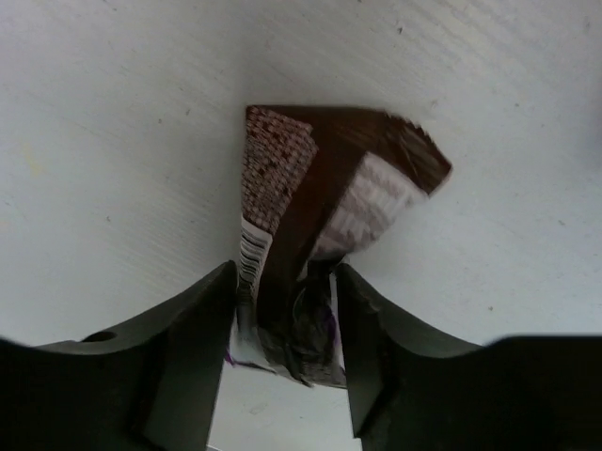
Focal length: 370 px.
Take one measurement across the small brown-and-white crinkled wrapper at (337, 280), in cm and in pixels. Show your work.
Physical size ≈ 10.1 cm
Edge pixels: (330, 385), (351, 108)
Apparent size = √((351 − 330)² + (385 − 108)²) = 278 px
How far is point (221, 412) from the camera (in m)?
0.210
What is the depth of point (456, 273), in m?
0.145
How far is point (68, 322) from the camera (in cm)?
18.0
